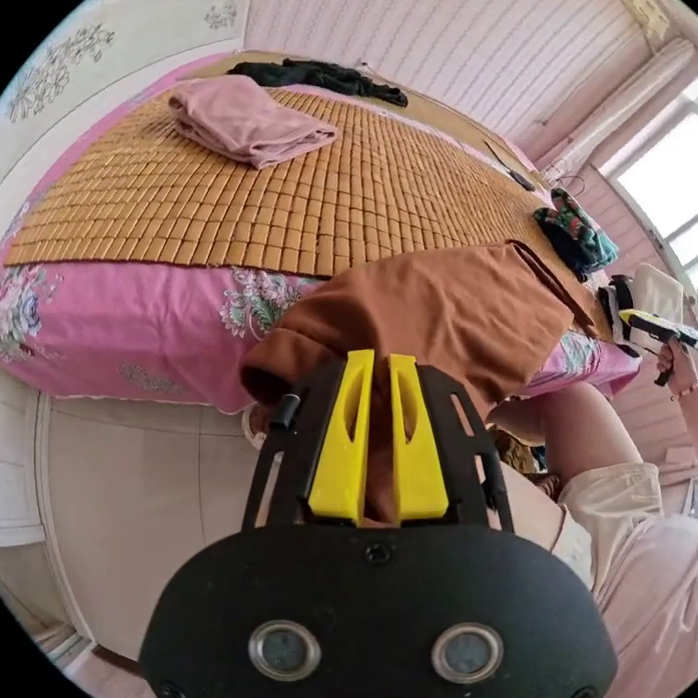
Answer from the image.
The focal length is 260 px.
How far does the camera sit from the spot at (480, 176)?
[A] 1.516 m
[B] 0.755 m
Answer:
B
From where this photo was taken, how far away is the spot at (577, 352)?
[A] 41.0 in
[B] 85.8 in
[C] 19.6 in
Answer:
C
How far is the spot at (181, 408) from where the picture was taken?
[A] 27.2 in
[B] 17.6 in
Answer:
A
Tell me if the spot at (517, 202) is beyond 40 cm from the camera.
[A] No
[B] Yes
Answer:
B
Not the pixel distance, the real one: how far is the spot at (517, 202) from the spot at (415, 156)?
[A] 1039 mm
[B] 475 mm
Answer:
B
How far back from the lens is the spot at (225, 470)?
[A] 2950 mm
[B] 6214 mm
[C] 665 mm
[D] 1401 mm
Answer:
C
